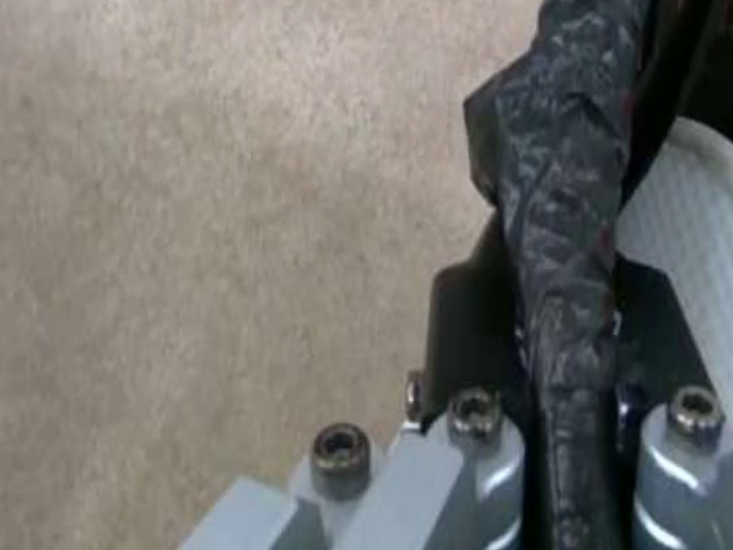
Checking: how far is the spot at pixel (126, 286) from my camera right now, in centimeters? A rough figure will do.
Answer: 53 centimeters.
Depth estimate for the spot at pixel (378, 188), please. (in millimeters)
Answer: 579 millimeters.
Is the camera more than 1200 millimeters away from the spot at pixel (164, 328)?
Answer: No.
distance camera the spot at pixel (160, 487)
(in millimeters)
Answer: 476 millimeters.
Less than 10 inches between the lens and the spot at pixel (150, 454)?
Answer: No.
